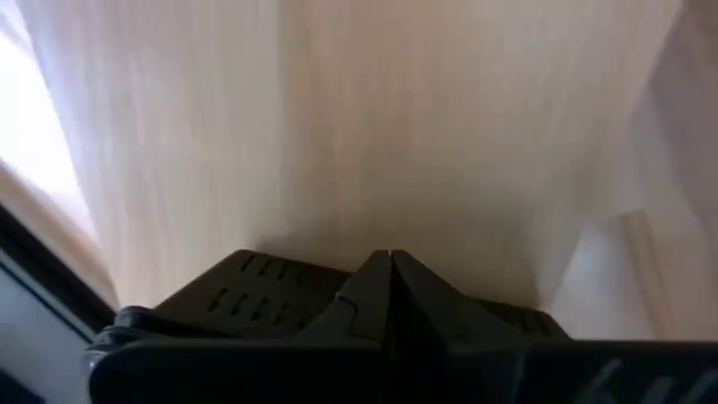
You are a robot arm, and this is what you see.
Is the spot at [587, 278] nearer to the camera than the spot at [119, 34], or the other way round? The spot at [119, 34].
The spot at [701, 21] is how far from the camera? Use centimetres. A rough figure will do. ~11cm.
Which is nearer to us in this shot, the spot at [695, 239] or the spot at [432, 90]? The spot at [432, 90].
